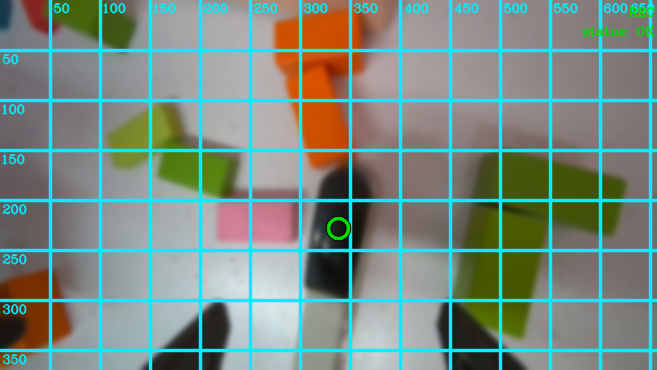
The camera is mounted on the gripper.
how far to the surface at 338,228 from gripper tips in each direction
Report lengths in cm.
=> left 0.0 cm, then up 0.6 cm, then forward 4.1 cm
